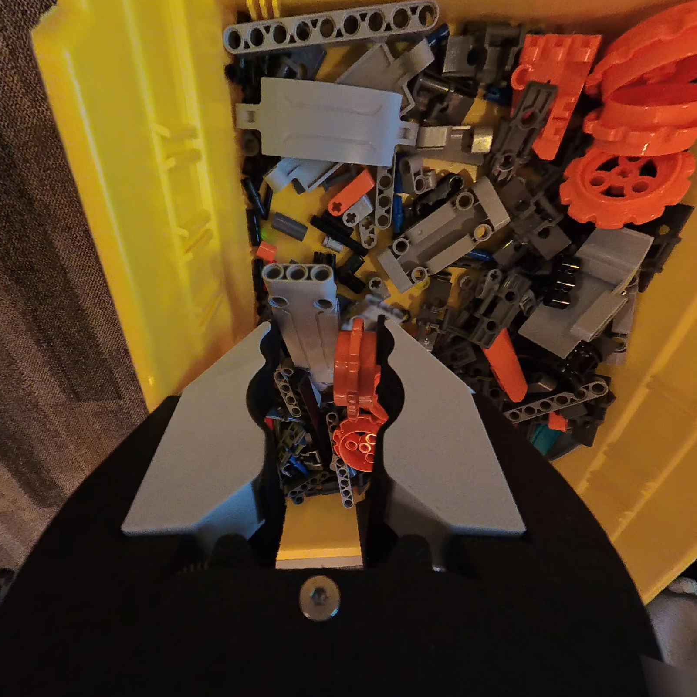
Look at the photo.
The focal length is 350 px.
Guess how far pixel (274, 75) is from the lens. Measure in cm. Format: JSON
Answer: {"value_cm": 12.9}
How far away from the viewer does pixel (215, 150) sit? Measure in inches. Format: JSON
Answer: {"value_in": 4.6}
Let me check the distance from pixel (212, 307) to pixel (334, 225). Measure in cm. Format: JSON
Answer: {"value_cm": 7.3}
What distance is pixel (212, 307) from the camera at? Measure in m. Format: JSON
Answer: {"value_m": 0.119}
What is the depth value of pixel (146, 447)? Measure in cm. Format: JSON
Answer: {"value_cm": 7.6}
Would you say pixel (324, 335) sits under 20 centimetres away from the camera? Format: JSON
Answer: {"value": true}
